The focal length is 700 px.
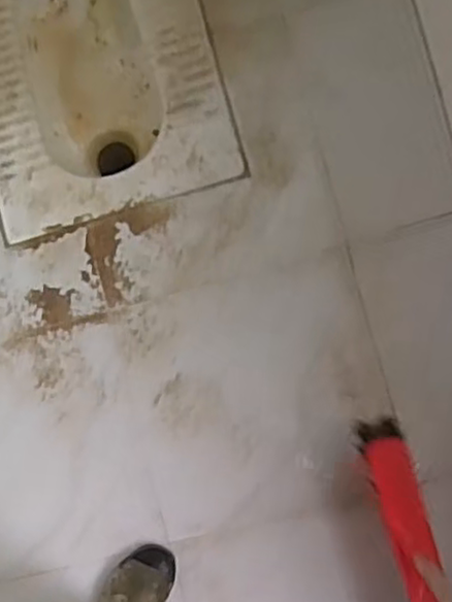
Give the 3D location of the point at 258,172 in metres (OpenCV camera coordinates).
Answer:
(0.046, -0.204, 1.236)

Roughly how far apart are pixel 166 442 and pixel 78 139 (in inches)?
23.45

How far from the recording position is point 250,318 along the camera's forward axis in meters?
1.190

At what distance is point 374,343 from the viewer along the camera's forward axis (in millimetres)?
1189

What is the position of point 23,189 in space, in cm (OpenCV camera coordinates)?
(-35.3, -19.0, 122.2)

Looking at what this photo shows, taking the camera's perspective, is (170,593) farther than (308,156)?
No

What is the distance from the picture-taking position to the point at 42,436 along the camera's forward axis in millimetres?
1154

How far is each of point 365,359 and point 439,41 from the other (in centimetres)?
50.6

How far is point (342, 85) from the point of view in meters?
1.265

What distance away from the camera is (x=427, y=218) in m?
1.204

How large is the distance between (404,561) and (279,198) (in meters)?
0.603

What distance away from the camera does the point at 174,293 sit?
118.8cm

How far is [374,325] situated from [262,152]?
1.114ft

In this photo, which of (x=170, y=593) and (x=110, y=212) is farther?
(x=110, y=212)

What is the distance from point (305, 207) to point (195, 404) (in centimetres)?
36.8

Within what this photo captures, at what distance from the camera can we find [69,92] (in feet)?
4.519

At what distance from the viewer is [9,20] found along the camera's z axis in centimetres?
131.1

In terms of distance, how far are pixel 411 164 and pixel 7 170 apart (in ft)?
2.184

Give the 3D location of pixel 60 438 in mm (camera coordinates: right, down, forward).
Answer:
(-282, 235, 1155)

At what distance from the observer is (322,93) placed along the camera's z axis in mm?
1264
